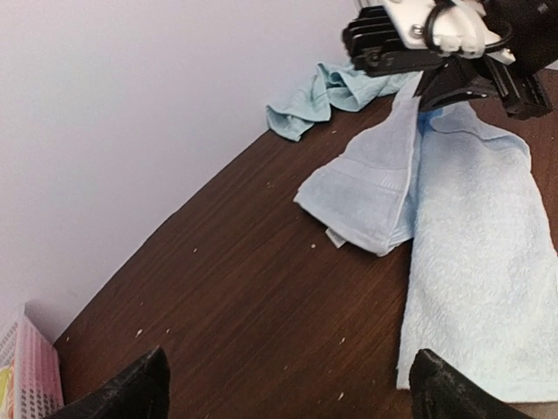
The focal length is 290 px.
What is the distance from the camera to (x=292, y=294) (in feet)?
0.920

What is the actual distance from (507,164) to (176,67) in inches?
19.11

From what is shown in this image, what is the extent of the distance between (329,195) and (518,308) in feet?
0.727

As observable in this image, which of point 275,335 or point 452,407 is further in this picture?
point 275,335

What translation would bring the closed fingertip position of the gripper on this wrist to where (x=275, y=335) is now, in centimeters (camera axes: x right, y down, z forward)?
(-1.1, 5.5, 16.3)

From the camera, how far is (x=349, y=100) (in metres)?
0.484

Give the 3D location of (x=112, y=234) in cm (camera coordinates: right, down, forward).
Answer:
(-29.5, 2.7, 43.9)

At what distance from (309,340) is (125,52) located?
0.468 m

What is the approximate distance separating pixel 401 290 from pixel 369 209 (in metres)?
0.089

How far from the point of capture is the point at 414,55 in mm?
120

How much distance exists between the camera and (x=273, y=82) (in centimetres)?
53.6

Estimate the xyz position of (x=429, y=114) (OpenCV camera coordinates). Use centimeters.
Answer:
(17.6, -12.8, 31.8)

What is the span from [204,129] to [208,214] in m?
0.157

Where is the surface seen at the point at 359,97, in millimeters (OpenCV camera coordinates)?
(120, -199, 446)

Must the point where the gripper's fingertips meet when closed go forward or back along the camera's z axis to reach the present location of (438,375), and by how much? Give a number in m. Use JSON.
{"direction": "back", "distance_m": 0.021}

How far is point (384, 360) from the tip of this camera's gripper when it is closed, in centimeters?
14.1

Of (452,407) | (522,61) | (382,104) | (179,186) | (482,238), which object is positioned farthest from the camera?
(179,186)

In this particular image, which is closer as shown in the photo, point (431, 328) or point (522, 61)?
point (522, 61)

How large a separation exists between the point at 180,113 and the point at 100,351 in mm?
396

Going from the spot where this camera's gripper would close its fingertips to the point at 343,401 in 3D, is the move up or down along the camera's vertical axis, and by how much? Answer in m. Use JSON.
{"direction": "down", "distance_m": 0.085}

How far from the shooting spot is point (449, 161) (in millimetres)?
269

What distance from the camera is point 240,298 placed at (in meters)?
0.304

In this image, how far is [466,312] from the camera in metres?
0.177

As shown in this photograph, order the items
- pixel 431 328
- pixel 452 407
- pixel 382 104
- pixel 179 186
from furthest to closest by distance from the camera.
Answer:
pixel 179 186 > pixel 382 104 > pixel 431 328 > pixel 452 407

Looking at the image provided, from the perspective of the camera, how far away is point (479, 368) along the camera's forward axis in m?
0.146

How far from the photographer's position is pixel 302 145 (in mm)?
467

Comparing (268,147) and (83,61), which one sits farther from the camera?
(268,147)
